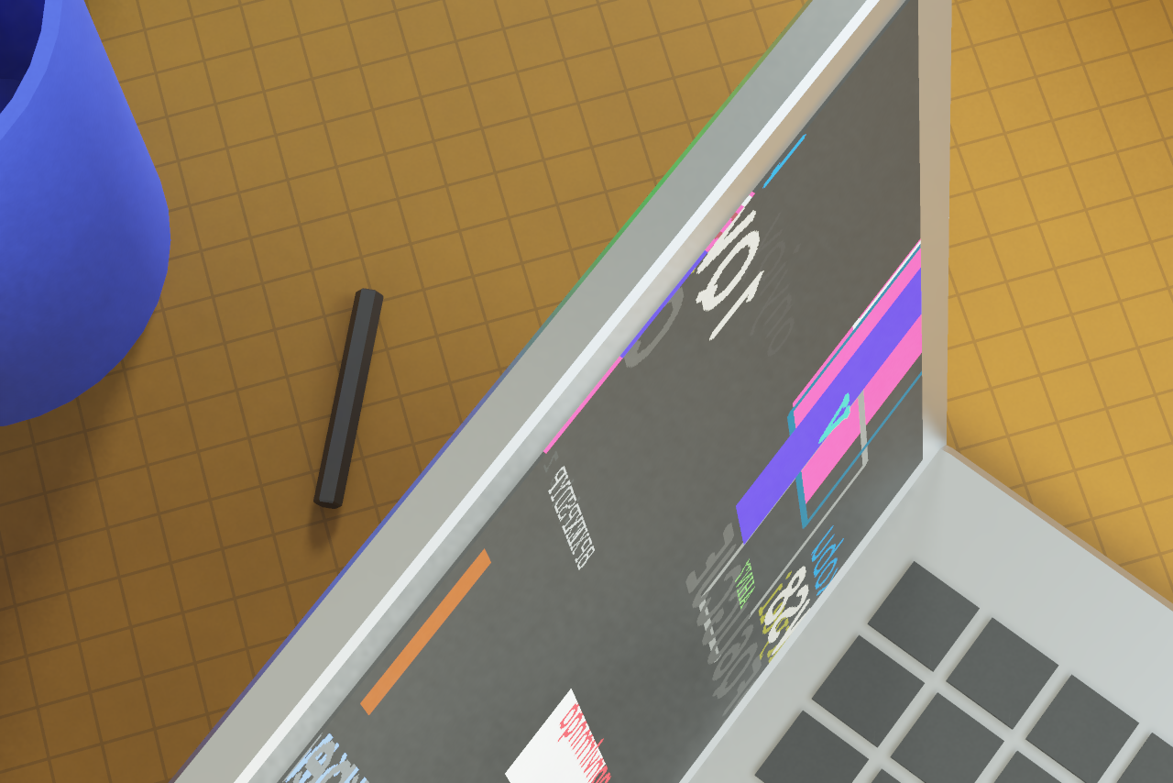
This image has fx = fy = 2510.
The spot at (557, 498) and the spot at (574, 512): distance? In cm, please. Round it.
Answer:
approx. 1cm
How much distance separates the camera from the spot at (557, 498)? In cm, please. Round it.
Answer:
approx. 34cm
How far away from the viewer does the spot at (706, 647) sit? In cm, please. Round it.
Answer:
approx. 44cm
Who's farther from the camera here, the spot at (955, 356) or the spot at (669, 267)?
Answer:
the spot at (955, 356)
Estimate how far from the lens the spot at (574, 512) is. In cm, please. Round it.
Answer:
approx. 35cm
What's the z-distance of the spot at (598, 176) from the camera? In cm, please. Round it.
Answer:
approx. 54cm
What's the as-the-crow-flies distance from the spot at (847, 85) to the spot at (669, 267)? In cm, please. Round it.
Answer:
approx. 4cm
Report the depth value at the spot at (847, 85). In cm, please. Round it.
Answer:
approx. 34cm
